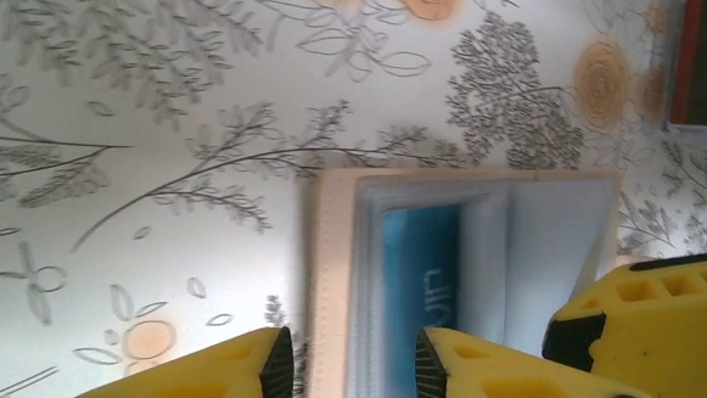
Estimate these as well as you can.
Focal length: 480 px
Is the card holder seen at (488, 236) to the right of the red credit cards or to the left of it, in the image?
left
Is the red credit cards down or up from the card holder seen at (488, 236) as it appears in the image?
up
